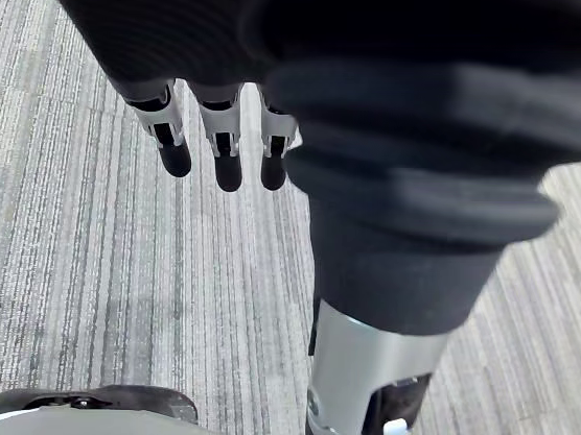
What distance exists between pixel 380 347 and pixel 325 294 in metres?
0.016

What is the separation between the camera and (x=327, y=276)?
7.1 centimetres

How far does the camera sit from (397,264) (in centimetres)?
6.2

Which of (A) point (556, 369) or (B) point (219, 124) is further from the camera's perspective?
(A) point (556, 369)

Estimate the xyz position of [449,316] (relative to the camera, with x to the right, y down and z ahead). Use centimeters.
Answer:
(3.5, 2.2, 6.9)

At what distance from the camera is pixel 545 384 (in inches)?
23.59

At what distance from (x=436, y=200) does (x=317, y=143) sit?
0.082ft

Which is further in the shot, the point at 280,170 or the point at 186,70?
the point at 280,170

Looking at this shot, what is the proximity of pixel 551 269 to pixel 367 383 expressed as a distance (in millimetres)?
918

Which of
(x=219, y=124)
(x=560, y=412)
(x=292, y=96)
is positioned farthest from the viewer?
(x=560, y=412)

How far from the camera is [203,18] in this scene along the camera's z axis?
63mm

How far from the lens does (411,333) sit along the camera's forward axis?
2.64 inches

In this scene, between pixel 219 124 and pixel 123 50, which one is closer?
pixel 123 50

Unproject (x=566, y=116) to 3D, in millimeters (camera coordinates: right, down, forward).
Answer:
(42, -15, 48)

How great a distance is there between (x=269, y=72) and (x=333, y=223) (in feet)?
0.110

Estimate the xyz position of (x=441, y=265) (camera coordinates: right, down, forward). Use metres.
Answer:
(0.029, 0.009, 0.061)

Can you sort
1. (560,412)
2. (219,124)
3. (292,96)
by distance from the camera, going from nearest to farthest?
1. (292,96)
2. (219,124)
3. (560,412)

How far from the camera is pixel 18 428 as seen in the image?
6.17 inches

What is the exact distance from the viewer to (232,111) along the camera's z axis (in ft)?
0.436

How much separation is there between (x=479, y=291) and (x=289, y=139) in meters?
0.092

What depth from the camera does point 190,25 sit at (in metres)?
0.065

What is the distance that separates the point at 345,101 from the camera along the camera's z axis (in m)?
0.055

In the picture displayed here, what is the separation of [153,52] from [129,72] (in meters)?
0.013
